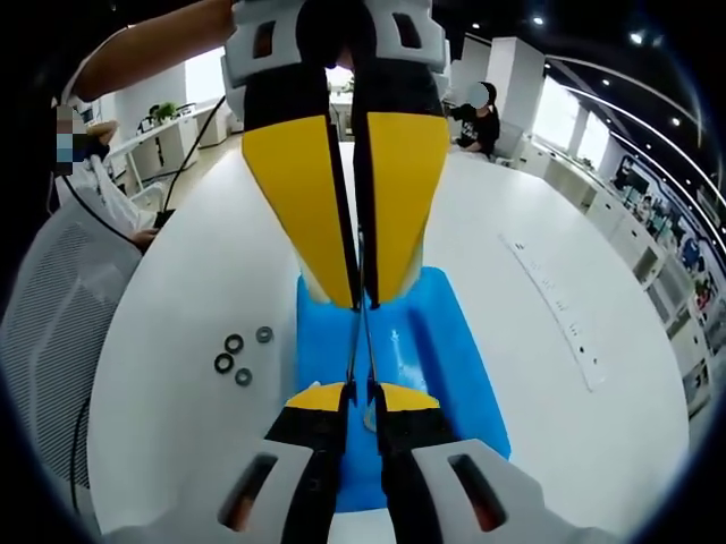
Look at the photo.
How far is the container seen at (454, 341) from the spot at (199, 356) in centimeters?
21.8
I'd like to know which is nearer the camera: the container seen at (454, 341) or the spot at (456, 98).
container seen at (454, 341)
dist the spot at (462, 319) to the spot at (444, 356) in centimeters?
3.7
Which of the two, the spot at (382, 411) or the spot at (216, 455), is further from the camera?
spot at (216, 455)
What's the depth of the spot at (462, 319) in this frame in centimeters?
16.5
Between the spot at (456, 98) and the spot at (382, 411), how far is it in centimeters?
211.7
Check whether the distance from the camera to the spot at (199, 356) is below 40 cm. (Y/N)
Y
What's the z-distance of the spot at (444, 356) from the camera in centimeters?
17.9
